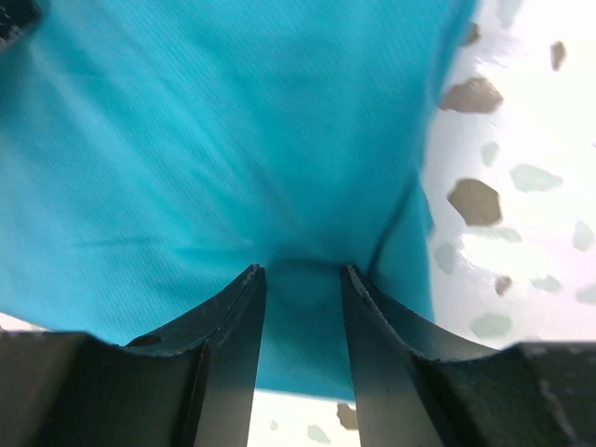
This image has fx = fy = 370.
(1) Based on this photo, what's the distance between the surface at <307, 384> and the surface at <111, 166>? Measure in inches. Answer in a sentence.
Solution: A straight line from the surface at <307, 384> to the surface at <111, 166> would be 5.1 inches long.
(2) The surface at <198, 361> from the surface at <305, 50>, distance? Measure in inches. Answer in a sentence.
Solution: The Euclidean distance from the surface at <198, 361> to the surface at <305, 50> measures 4.2 inches.
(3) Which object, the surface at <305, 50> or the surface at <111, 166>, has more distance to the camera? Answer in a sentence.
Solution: Given the surface at <305, 50> and the surface at <111, 166>, the farther one from the lens is the surface at <111, 166>.
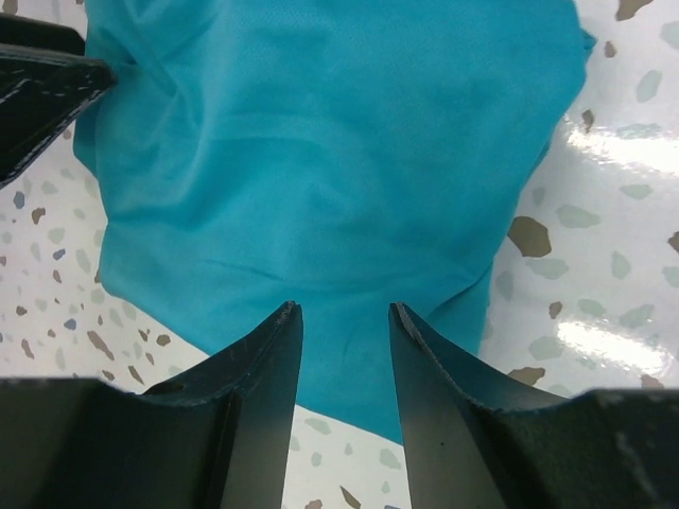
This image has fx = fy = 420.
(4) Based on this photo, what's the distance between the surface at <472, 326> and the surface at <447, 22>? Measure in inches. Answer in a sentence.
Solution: A straight line from the surface at <472, 326> to the surface at <447, 22> would be 4.9 inches long.
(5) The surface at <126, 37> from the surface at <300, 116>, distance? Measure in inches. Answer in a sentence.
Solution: The Euclidean distance from the surface at <126, 37> to the surface at <300, 116> measures 4.0 inches.
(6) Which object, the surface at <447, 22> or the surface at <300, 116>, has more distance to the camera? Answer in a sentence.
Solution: Given the surface at <447, 22> and the surface at <300, 116>, the farther one from the lens is the surface at <300, 116>.
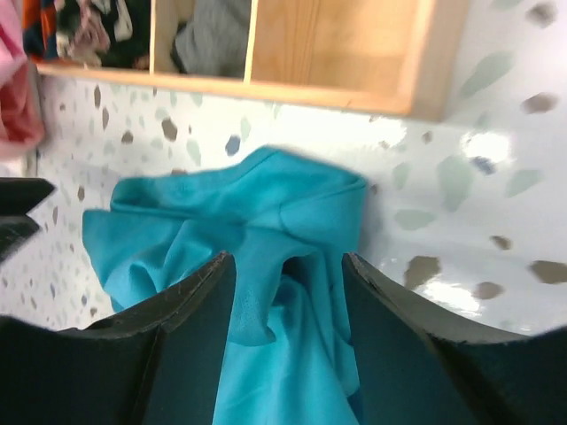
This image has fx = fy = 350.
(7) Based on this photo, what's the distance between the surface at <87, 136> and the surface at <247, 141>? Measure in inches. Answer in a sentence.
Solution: A straight line from the surface at <87, 136> to the surface at <247, 141> would be 8.6 inches long.
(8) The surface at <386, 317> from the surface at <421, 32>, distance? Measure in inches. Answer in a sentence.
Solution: The Euclidean distance from the surface at <386, 317> to the surface at <421, 32> measures 3.8 inches.
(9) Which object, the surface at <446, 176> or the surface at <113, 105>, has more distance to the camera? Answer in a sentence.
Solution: Given the surface at <446, 176> and the surface at <113, 105>, the farther one from the lens is the surface at <113, 105>.
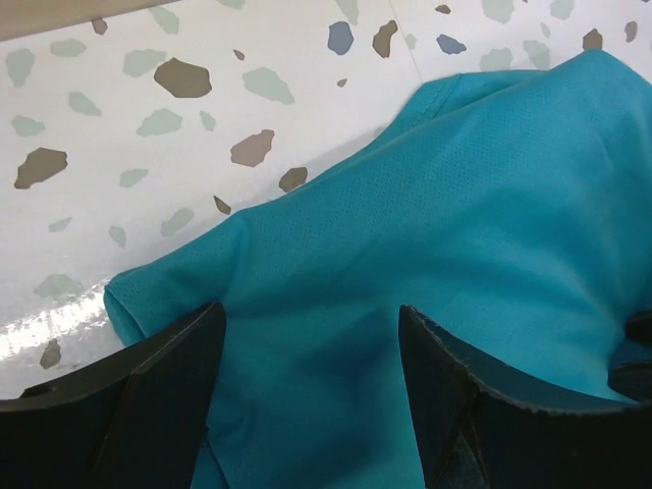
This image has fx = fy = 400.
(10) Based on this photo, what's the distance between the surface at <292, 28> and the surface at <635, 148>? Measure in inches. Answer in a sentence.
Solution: A straight line from the surface at <292, 28> to the surface at <635, 148> would be 6.2 inches long.
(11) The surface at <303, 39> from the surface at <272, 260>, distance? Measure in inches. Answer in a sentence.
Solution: The Euclidean distance from the surface at <303, 39> to the surface at <272, 260> measures 4.0 inches.
